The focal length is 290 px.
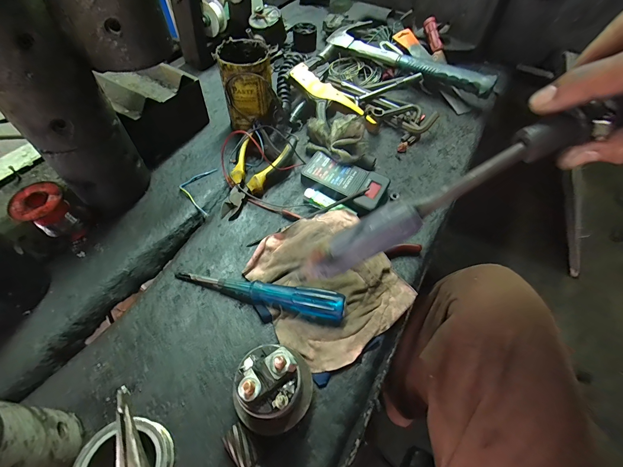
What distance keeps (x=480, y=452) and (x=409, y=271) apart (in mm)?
210

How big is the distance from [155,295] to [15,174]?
27.3 centimetres

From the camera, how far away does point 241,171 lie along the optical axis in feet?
1.31

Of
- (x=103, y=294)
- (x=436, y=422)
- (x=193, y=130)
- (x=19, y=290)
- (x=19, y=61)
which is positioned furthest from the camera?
(x=193, y=130)

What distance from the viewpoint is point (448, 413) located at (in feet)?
1.16

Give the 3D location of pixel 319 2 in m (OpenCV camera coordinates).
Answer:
(0.022, -0.641, 0.801)

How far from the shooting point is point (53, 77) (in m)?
0.26

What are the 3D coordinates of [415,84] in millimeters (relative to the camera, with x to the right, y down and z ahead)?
(205, -292, 566)

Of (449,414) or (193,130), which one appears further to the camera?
(193,130)

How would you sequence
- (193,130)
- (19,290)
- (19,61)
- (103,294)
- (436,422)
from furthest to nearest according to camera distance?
(193,130), (436,422), (103,294), (19,290), (19,61)

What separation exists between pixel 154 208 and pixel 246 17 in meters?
0.48

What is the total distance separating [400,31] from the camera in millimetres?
622

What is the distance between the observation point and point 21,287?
284 mm

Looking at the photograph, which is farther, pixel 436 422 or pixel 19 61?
pixel 436 422

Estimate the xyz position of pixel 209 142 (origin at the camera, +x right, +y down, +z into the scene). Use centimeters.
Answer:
(-16.2, -14.4, 45.9)

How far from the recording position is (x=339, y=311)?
30.0cm

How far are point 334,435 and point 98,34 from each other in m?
0.42

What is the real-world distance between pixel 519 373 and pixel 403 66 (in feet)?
1.75

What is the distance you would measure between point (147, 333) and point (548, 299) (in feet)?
5.74

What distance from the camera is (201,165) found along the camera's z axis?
0.43 m

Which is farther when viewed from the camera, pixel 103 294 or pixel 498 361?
pixel 103 294

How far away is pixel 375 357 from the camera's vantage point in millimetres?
304

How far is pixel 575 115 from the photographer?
0.16 metres
